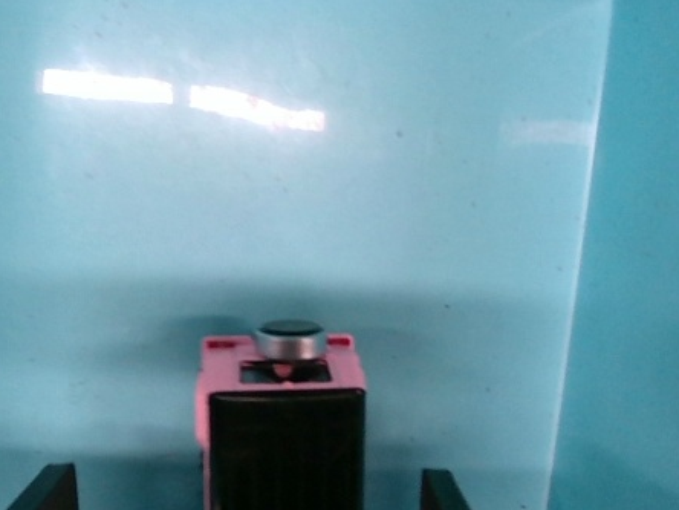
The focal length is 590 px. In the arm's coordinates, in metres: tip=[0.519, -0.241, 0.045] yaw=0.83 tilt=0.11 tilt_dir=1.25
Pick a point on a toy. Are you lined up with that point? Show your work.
Toy: at (282, 490)
Spot straight below the gripper: (253, 484)
Offset right in the image: about 0.007 m
Offset up in the image: about 0.000 m
Image right, in the arm's axes = (cos(yaw), sin(yaw)) = (cos(0.83), sin(0.83)) = (0.675, 0.738)
Image up, in the arm's axes = (-sin(yaw), cos(yaw)) = (-0.738, 0.675)
Move = offset right * image right + offset up * image up = 0.007 * (0.675, 0.738) + 0.000 * (-0.738, 0.675) = (0.005, 0.005) m
New position = tip + move = (0.519, -0.241) + (0.005, 0.005) = (0.524, -0.236) m
Length of the move = sqrt(0.005^2 + 0.005^2) = 0.007 m
Lined up (within 0.02 m)? 0.007 < 0.02, so yes
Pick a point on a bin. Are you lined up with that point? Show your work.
Bin: at (260, 175)
Spot straight below the gripper: (253, 484)
Offset right in the image: about 0.005 m
Offset up in the image: about 0.089 m
Image right, in the arm's axes = (cos(yaw), sin(yaw)) = (cos(0.83), sin(0.83)) = (0.675, 0.738)
Image up, in the arm's axes = (-sin(yaw), cos(yaw)) = (-0.738, 0.675)
Move = offset right * image right + offset up * image up = 0.005 * (0.675, 0.738) + 0.089 * (-0.738, 0.675) = (-0.062, 0.064) m
New position = tip + move = (0.519, -0.241) + (-0.062, 0.064) = (0.457, -0.177) m
Length of the move = sqrt((-0.062)^2 + 0.064^2) = 0.089 m
Lined up (within 0.02 m)? 0.089 >= 0.02, so no
